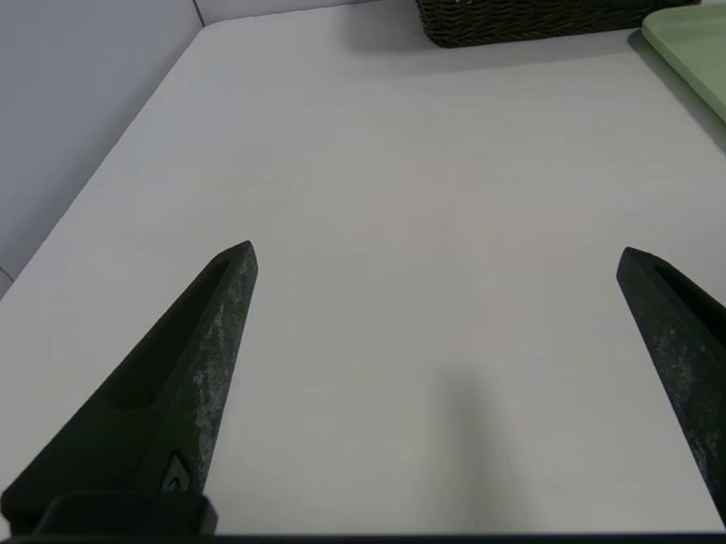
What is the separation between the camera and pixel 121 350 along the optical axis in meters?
0.236

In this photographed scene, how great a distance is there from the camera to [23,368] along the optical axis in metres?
0.239

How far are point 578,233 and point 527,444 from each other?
0.119 metres

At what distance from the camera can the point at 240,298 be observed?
11.4 cm

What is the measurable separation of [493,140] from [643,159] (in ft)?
0.300

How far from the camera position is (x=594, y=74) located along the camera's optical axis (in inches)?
14.08

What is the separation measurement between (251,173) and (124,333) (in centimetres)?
13.5

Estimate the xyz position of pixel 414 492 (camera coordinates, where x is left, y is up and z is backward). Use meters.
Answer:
(-0.018, -0.077, -0.168)

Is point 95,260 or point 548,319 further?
point 95,260

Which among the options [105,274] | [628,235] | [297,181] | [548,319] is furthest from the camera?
[297,181]

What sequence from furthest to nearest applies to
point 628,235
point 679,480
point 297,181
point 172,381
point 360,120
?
1. point 360,120
2. point 297,181
3. point 628,235
4. point 679,480
5. point 172,381

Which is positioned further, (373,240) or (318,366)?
(373,240)

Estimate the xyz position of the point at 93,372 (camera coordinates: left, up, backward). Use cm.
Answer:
(12.2, -4.6, -23.0)

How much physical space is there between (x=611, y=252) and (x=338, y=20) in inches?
16.23

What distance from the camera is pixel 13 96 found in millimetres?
323

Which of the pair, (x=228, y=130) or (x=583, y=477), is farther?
(x=228, y=130)

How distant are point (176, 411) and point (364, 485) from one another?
4.46 inches

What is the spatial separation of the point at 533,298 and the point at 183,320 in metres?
0.167

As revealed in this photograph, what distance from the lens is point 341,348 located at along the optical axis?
0.709 ft

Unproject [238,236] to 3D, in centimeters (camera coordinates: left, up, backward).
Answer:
(7.0, 2.0, -28.4)

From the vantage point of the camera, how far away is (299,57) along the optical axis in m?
0.463

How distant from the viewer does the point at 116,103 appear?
16.61 inches

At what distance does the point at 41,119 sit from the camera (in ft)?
1.125
